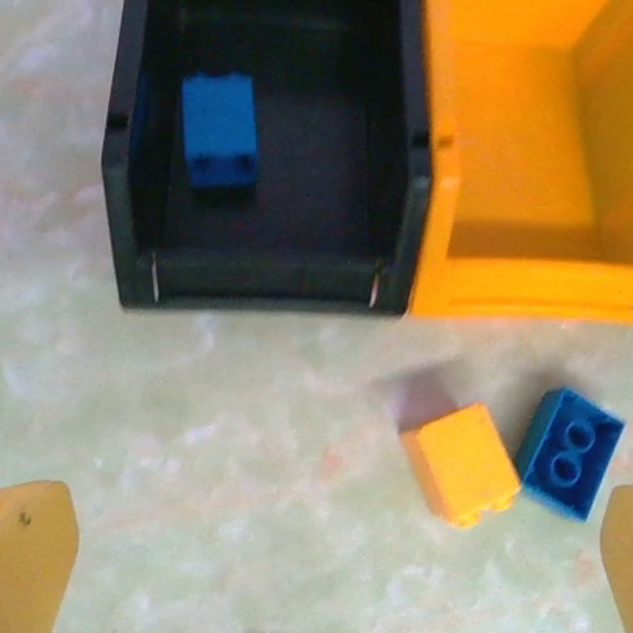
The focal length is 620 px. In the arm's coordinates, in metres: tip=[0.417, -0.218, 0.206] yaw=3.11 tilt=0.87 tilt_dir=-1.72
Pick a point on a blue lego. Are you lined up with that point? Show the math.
Blue lego: at (566, 452)
Spot straight below the gripper: (276, 495)
Gap right in the picture ≈ 0.123 m
Gap up in the picture ≈ 0.020 m
Picture right, in the arm's axes = (cos(yaw), sin(yaw)) = (cos(3.11), sin(3.11)) = (-1.000, 0.032)
Picture up, in the arm's axes = (-sin(yaw), cos(yaw)) = (-0.032, -1.000)
Move = gap right * picture right + gap up * picture up = 0.123 * (-1.000, 0.032) + 0.020 * (-0.032, -1.000) = (-0.124, -0.016) m
Goal = tip + move = (0.417, -0.218) + (-0.124, -0.016) = (0.293, -0.234) m
Distance to move = sqrt((-0.124)^2 + (-0.016)^2) = 0.125 m
Lined up (within 0.02 m)? 0.125 >= 0.02, so no
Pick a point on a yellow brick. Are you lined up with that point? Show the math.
Yellow brick: at (458, 455)
Spot straight below the gripper: (276, 495)
Gap right in the picture ≈ 0.071 m
Gap up in the picture ≈ 0.016 m
Picture right, in the arm's axes = (cos(yaw), sin(yaw)) = (cos(3.11), sin(3.11)) = (-1.000, 0.032)
Picture up, in the arm's axes = (-sin(yaw), cos(yaw)) = (-0.032, -1.000)
Move = gap right * picture right + gap up * picture up = 0.071 * (-1.000, 0.032) + 0.016 * (-0.032, -1.000) = (-0.072, -0.014) m
Goal = tip + move = (0.417, -0.218) + (-0.072, -0.014) = (0.345, -0.232) m
Distance to move = sqrt((-0.072)^2 + (-0.014)^2) = 0.073 m
Lined up (within 0.02 m)? 0.073 >= 0.02, so no
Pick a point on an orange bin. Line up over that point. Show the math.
Orange bin: at (579, 183)
Spot straight below the gripper: (276, 495)
Gap right in the picture ≈ 0.151 m
Gap up in the picture ≈ 0.160 m
Picture right, in the arm's axes = (cos(yaw), sin(yaw)) = (cos(3.11), sin(3.11)) = (-1.000, 0.032)
Picture up, in the arm's axes = (-sin(yaw), cos(yaw)) = (-0.032, -1.000)
Move = gap right * picture right + gap up * picture up = 0.151 * (-1.000, 0.032) + 0.160 * (-0.032, -1.000) = (-0.156, -0.155) m
Goal = tip + move = (0.417, -0.218) + (-0.156, -0.155) = (0.261, -0.373) m
Distance to move = sqrt((-0.156)^2 + (-0.155)^2) = 0.220 m
Lined up to begin with (within 0.02 m)? 0.220 >= 0.02, so no
